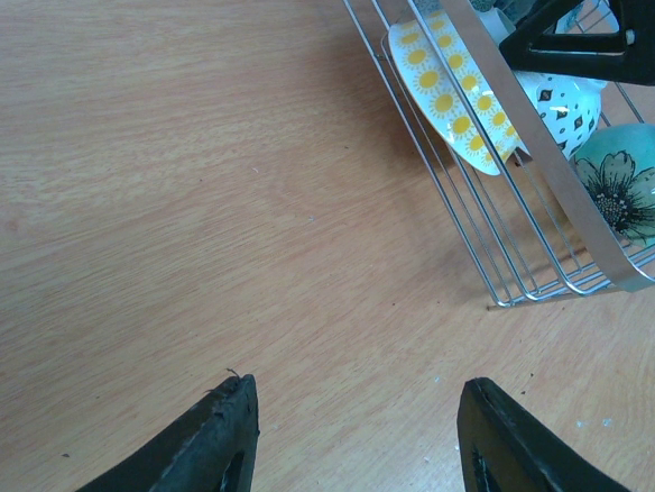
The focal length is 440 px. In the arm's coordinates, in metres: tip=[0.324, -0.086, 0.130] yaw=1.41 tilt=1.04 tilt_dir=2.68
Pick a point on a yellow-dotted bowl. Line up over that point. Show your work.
Yellow-dotted bowl: at (422, 72)
Going straight down, the gripper lands at: (230, 446)
Gap right in the picture ≈ 0.066 m
Gap up in the picture ≈ 0.201 m
Picture right, in the arm's axes = (cos(yaw), sin(yaw)) = (cos(1.41), sin(1.41)) = (0.160, 0.987)
Picture up, in the arm's axes = (-sin(yaw), cos(yaw)) = (-0.987, 0.160)
Move = gap right · picture right + gap up · picture up = 0.066 · (0.160, 0.987) + 0.201 · (-0.987, 0.160) = (-0.188, 0.097) m
Target = tip + move = (0.324, -0.086) + (-0.188, 0.097) = (0.136, 0.011) m
Distance to move = √((-0.188)² + 0.097²) = 0.212 m
Already lined up (within 0.02 m)? 0.212 ≥ 0.02, so no
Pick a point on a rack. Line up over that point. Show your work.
Rack: at (529, 254)
Going straight down, the gripper lands at: (230, 446)
Gap right in the picture ≈ 0.211 m
Gap up in the picture ≈ 0.150 m
Picture right, in the arm's axes = (cos(yaw), sin(yaw)) = (cos(1.41), sin(1.41)) = (0.160, 0.987)
Picture up, in the arm's axes = (-sin(yaw), cos(yaw)) = (-0.987, 0.160)
Move = gap right · picture right + gap up · picture up = 0.211 · (0.160, 0.987) + 0.150 · (-0.987, 0.160) = (-0.114, 0.232) m
Target = tip + move = (0.324, -0.086) + (-0.114, 0.232) = (0.210, 0.146) m
Distance to move = √((-0.114)² + 0.232²) = 0.258 m
Already lined up (within 0.02 m)? 0.258 ≥ 0.02, so no
